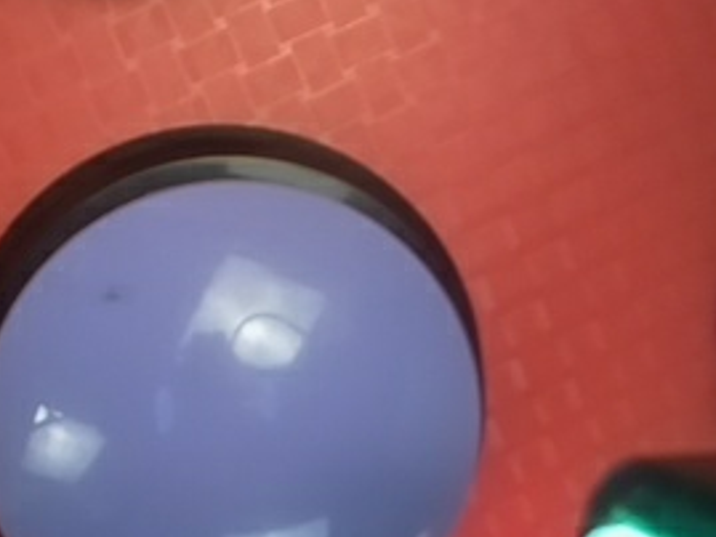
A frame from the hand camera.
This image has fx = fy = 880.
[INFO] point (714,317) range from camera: 17.1 cm
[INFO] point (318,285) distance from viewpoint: 11.9 cm
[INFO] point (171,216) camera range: 11.5 cm
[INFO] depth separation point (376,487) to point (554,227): 4.0 cm
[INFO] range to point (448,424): 12.6 cm
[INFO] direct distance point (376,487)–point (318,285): 3.0 cm
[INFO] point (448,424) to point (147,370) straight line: 4.3 cm
